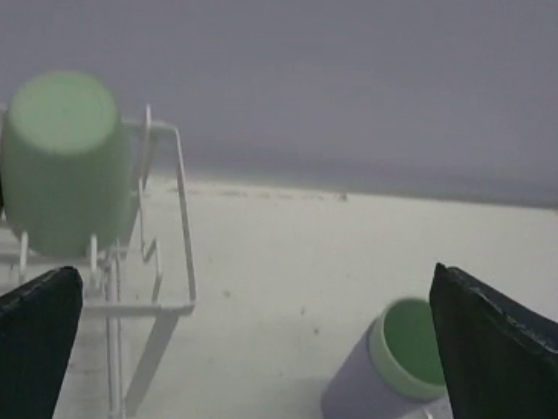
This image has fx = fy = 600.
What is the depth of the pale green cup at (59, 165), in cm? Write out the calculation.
Real size ≈ 6.5 cm
Endpoints: (0, 165), (130, 165)
Apparent size = 130 - 0 = 130 px
Depth = focal length × real size / apparent size = 600 × 6.5 / 130 = 30.0 cm
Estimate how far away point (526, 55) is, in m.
0.732
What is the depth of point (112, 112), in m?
0.300
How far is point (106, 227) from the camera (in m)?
0.343
